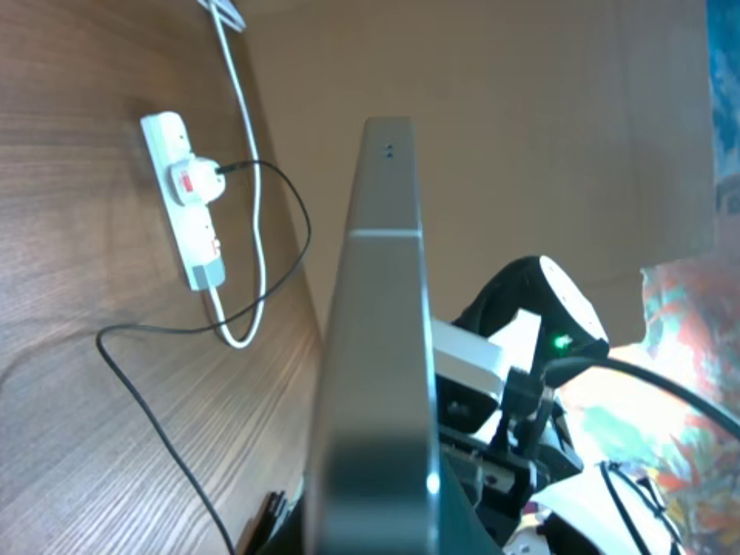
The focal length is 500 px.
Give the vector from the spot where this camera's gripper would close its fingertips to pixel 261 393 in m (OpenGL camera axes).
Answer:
(-0.159, -0.135, -0.634)

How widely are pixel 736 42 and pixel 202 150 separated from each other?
8.783ft

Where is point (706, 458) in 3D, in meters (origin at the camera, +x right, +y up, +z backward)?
(2.041, -1.097, -2.920)

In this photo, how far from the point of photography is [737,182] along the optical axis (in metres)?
2.42

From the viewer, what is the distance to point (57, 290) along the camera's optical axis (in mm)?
403

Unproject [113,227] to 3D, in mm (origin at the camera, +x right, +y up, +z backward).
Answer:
(-241, 47, -477)

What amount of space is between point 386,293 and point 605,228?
3.086ft

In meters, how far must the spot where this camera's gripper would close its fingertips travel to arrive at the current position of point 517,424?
0.24

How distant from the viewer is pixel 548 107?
2.831 ft

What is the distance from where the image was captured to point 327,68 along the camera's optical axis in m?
0.90

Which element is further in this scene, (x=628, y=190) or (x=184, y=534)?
(x=628, y=190)

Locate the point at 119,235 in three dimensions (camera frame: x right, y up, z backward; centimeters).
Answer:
(-24.0, 4.1, -48.5)

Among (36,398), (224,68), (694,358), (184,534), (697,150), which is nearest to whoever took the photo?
(36,398)

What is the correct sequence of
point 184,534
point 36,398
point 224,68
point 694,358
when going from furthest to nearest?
point 694,358 > point 224,68 > point 184,534 > point 36,398

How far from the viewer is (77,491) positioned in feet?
1.27

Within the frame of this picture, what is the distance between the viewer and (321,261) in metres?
1.02

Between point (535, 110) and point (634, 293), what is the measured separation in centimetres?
39.7

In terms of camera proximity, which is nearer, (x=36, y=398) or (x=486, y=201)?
(x=36, y=398)

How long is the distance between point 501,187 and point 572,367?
686 millimetres

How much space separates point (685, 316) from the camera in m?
2.64

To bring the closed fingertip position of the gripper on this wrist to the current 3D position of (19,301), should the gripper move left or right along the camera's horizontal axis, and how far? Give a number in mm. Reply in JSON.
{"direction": "left", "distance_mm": 255}

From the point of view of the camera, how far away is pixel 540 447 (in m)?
0.31

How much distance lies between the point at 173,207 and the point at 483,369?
479 millimetres

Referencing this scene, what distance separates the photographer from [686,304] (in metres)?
2.62

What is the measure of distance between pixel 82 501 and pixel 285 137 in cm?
71.5

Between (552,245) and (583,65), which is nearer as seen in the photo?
(583,65)

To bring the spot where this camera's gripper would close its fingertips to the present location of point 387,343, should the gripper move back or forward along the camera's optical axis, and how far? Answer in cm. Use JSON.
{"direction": "back", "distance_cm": 2.7}
